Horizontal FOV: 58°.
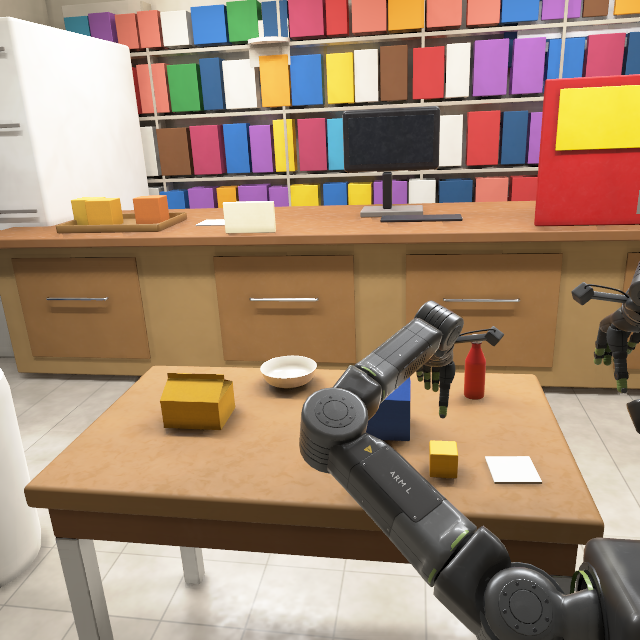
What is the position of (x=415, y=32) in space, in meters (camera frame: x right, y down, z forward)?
(0.807, -2.430, 4.901)

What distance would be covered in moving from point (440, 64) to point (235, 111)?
1868mm

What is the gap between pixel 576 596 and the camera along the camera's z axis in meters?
0.627

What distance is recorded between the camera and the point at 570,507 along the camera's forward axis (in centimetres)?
115.4

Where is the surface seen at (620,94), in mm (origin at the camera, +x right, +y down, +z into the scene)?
(1501, -1126, 2895)

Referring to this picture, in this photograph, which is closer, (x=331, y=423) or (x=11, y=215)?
(x=331, y=423)

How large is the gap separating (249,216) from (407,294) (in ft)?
3.353

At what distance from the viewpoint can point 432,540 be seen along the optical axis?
691 mm

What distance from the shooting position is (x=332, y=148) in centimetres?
515.4

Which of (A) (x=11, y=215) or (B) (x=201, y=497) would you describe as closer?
(B) (x=201, y=497)

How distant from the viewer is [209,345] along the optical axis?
3701 millimetres

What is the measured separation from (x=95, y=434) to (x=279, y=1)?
14.599ft

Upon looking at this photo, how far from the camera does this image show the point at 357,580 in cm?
212.8

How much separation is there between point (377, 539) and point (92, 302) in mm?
3009

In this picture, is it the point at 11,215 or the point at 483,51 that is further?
the point at 483,51

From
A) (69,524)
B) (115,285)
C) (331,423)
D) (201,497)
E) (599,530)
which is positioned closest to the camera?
(331,423)

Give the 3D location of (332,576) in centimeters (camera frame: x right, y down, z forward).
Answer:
(4.6, 95.2, 215.3)

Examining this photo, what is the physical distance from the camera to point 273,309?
3.538 m

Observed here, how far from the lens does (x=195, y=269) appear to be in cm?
354.5

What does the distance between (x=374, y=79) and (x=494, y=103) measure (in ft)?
3.466

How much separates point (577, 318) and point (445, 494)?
241.7cm

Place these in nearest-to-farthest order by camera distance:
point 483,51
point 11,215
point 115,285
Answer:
point 115,285 → point 11,215 → point 483,51

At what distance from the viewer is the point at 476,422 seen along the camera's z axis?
1489mm
